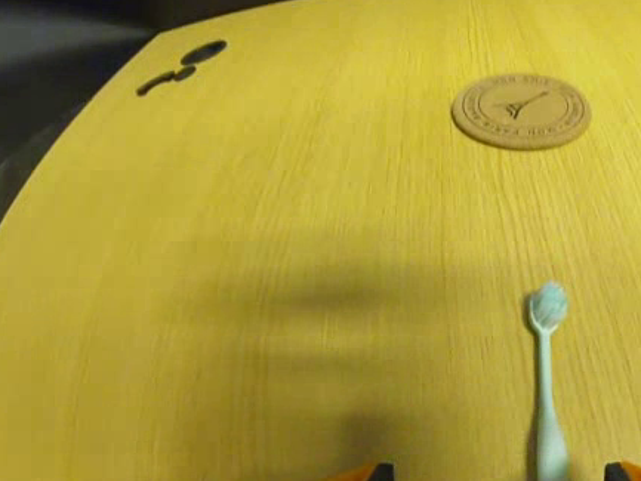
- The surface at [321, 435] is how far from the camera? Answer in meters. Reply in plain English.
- The range from the camera to the surface at [321, 435] is 0.17 m.
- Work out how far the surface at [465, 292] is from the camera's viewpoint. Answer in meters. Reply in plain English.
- From the viewpoint of this photo, the surface at [465, 292] is 0.19 m away.
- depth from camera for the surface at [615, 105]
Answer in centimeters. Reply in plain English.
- From the lens, the surface at [615, 105] is about 26 cm away.
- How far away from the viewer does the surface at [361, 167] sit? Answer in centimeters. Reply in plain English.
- The surface at [361, 167] is at a depth of 26 cm.
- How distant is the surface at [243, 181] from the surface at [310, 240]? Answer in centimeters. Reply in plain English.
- distance from the surface at [310, 240] to the surface at [243, 181] is roughly 8 cm
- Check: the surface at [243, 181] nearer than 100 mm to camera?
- No.
